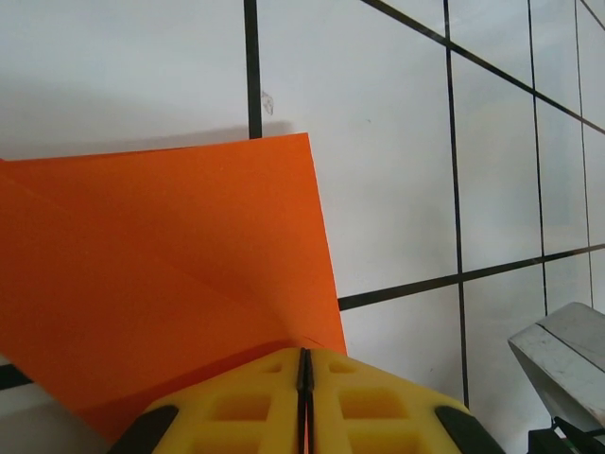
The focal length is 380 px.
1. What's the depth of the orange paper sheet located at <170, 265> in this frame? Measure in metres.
0.08
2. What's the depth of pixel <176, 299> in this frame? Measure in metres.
0.08
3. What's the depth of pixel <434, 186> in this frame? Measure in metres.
0.15
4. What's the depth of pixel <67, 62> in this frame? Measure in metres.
0.07
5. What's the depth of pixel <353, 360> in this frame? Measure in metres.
0.08
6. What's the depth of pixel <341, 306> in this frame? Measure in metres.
0.11
